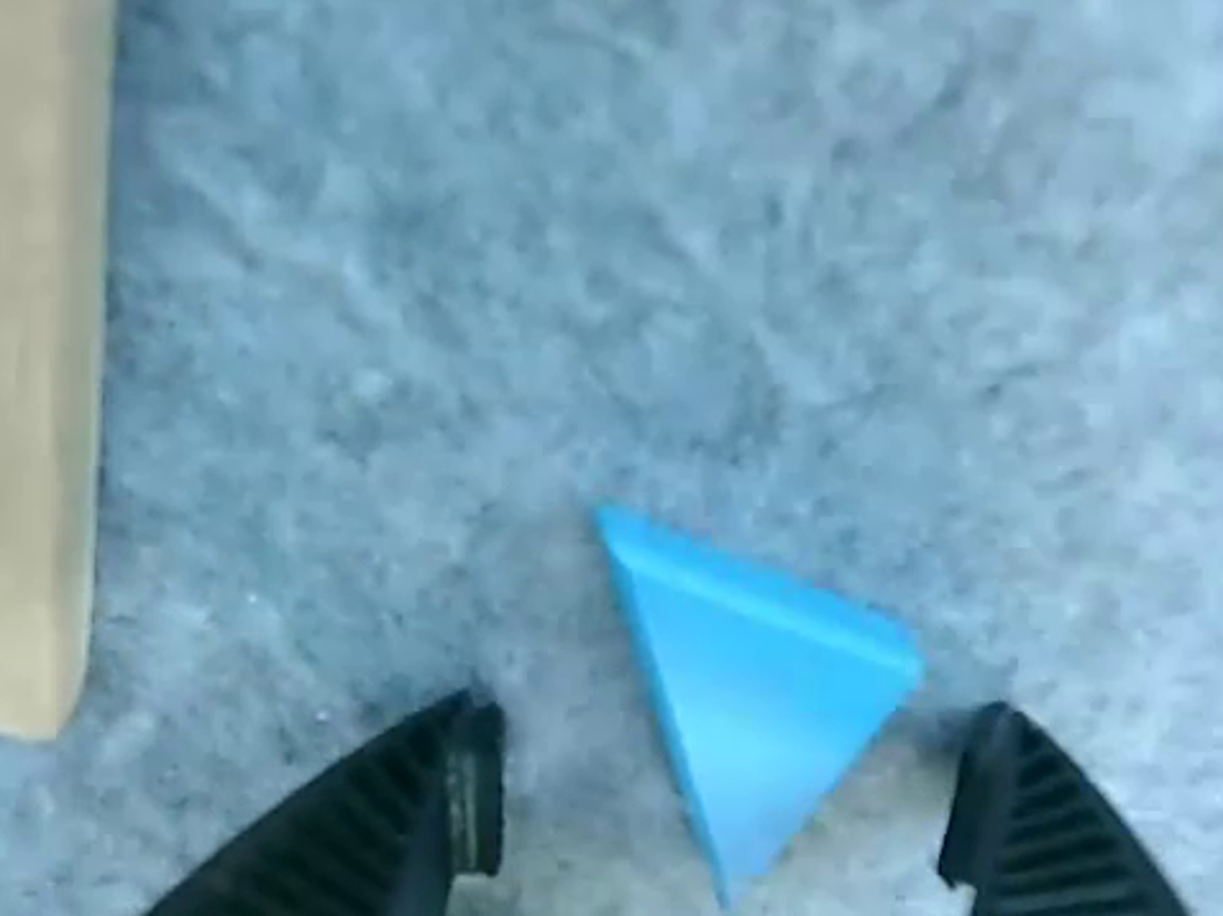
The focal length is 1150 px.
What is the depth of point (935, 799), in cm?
12.5
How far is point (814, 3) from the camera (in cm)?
7.8
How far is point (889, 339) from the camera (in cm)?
9.2
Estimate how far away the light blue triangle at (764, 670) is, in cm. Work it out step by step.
Actual size ~ 2.5 cm
Edges: (656, 707), (904, 624)
Size in the image = sqrt((904 - 656)**2 + (707 - 624)**2) = 262 px
Distance = focal length * actual size / size in the image = 1150 * 2.5 / 262 = 11.0 cm
